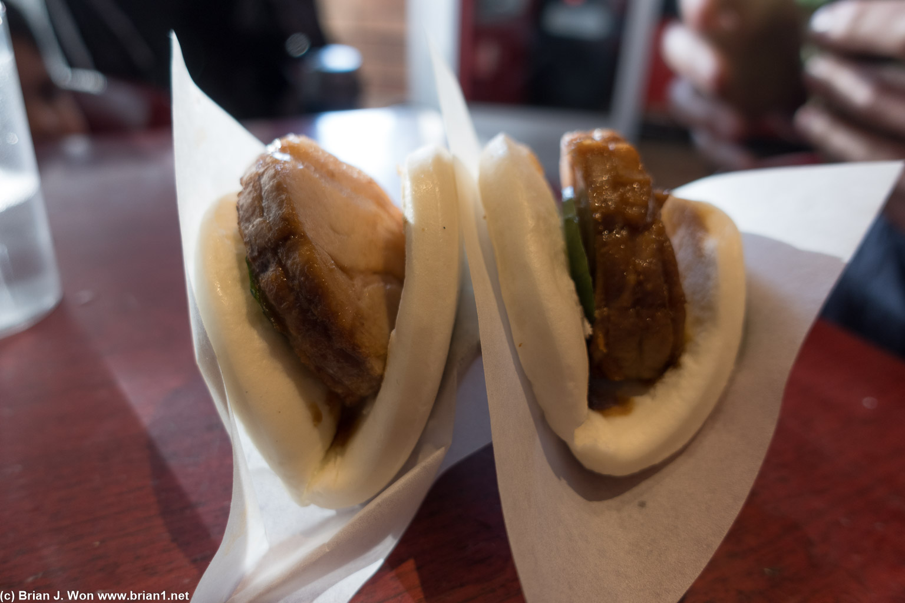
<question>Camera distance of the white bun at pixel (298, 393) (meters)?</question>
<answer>0.15</answer>
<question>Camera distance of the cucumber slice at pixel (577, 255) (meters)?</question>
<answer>0.15</answer>
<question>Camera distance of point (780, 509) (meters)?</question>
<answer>0.17</answer>
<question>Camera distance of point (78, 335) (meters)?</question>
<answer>0.21</answer>
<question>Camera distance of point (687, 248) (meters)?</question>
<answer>0.16</answer>
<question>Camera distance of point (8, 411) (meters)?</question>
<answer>0.18</answer>
